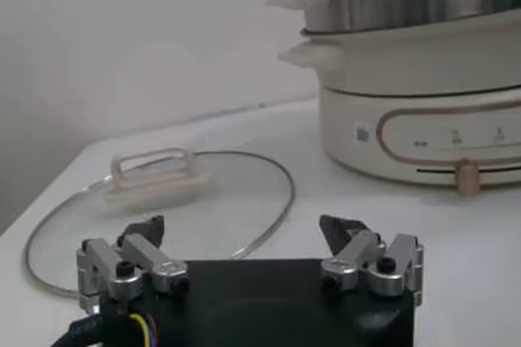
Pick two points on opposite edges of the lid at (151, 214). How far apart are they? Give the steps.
Real size ~ 29.2 cm
Edge pixels: (26, 243), (292, 182)
Size in pixels = sqrt((292 - 26)**2 + (243 - 182)**2) = 273 px
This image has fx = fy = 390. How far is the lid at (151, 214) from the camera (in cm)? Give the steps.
Distance = focal length * real size / size in pixels = 390 * 29.2 / 273 = 41.7 cm
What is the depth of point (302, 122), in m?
0.621
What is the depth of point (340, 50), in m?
0.370
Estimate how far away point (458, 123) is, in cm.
31.8
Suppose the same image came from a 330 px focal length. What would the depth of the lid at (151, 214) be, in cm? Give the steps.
Distance = focal length * real size / size in pixels = 330 * 29.2 / 273 = 35.3 cm
